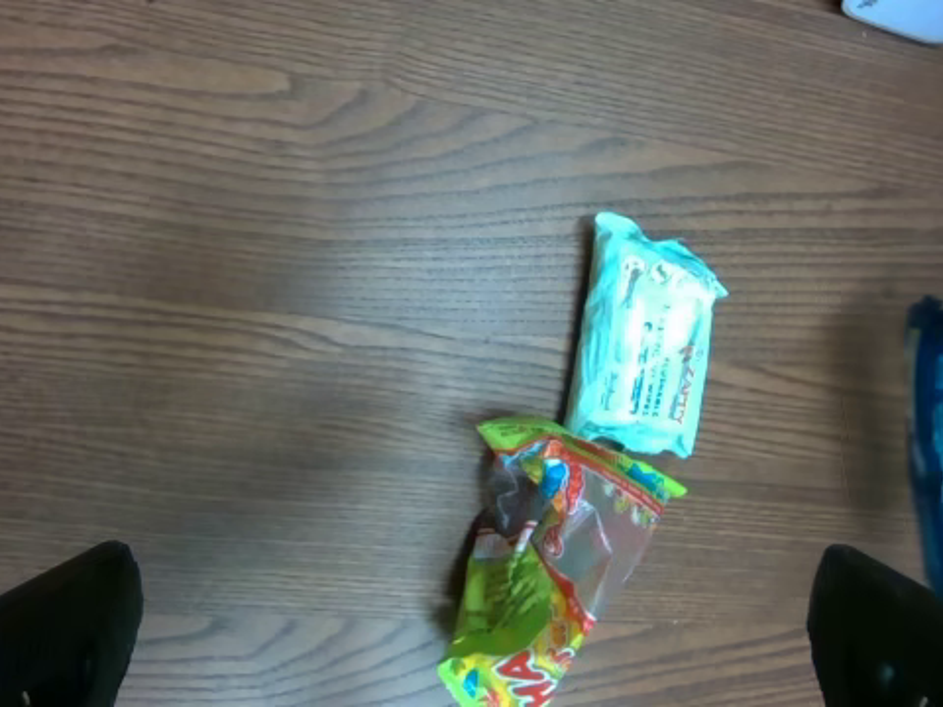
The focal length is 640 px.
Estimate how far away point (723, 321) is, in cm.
38.1
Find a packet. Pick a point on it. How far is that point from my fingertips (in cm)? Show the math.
Where the fingertips would meet: at (459, 581), depth ≈ 9.5 cm
Packet: at (635, 395), depth ≈ 34.1 cm
Ahead = object depth - fingertip depth = 34.1 - 9.5 = 24.6 cm
Right of the fingertips ≈ 9.1 cm
Down from the fingertips ≈ -1.2 cm
Distance = sqrt(ahead^2 + right^2 + down^2) = sqrt(24.6^2 + 9.1^2 + (-1.2)^2) = 26.3 cm
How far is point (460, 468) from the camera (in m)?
0.355
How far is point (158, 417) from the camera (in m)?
0.322
